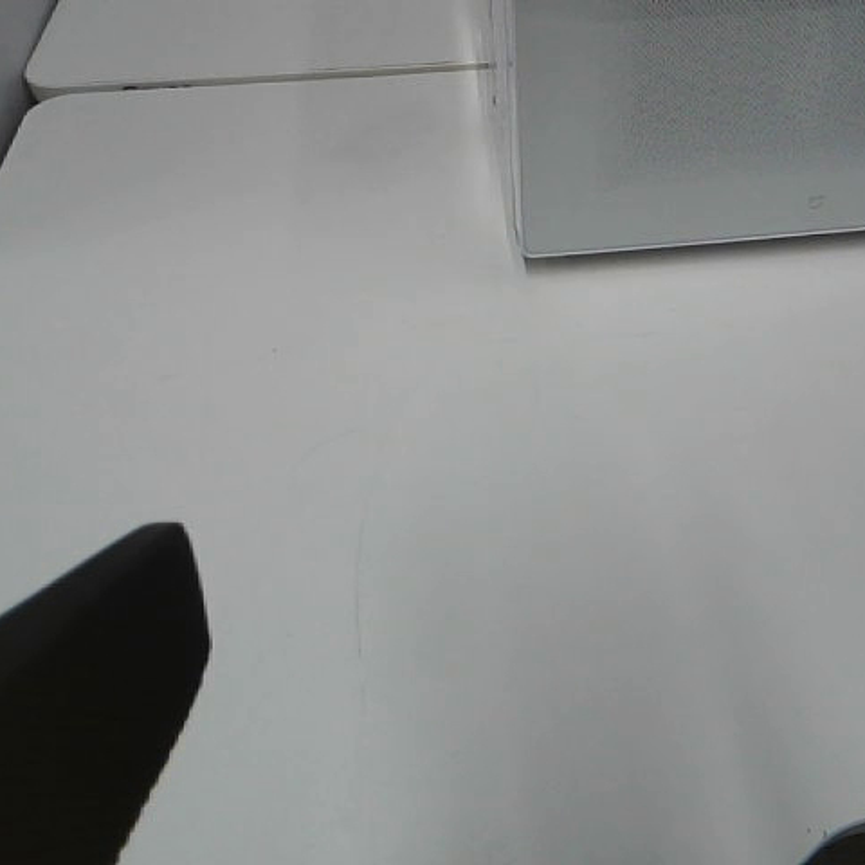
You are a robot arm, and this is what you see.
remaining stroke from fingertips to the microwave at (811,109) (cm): 40.3
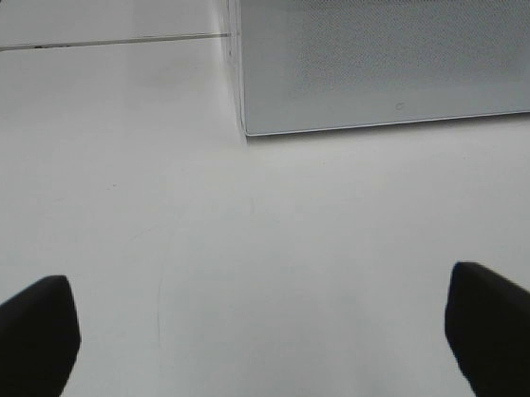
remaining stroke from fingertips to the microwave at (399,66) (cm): 40.7
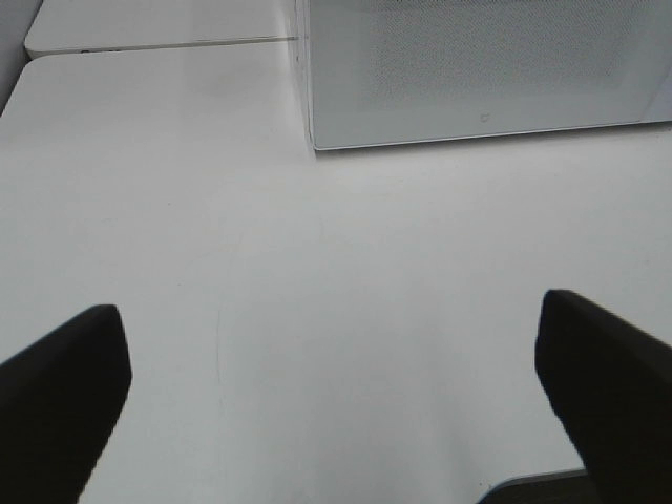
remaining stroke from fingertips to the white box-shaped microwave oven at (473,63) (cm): 40.1
